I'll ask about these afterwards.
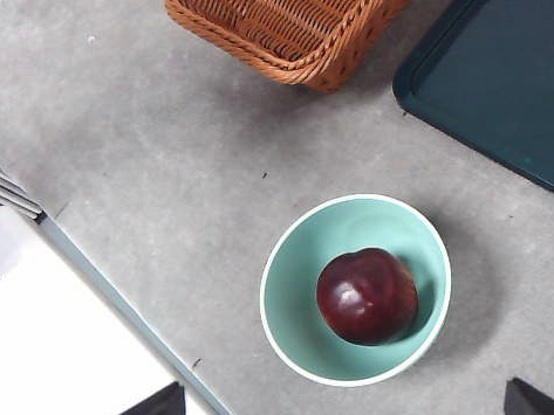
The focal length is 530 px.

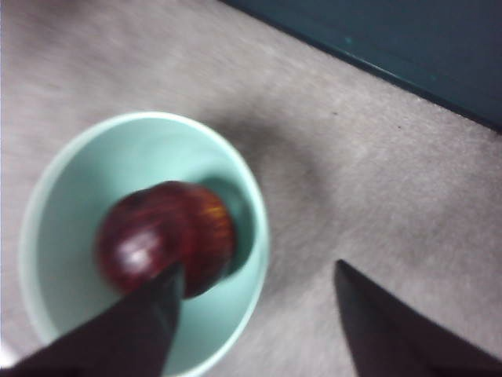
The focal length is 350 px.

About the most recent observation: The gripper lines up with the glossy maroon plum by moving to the left.
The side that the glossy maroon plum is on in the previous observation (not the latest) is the right.
